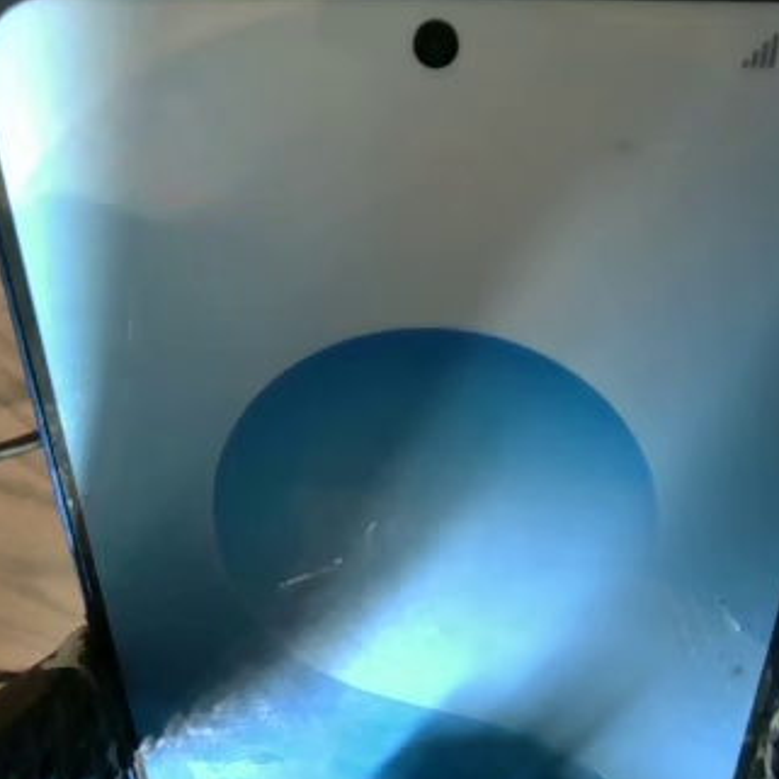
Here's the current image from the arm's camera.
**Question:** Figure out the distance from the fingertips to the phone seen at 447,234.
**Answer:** 56 millimeters.

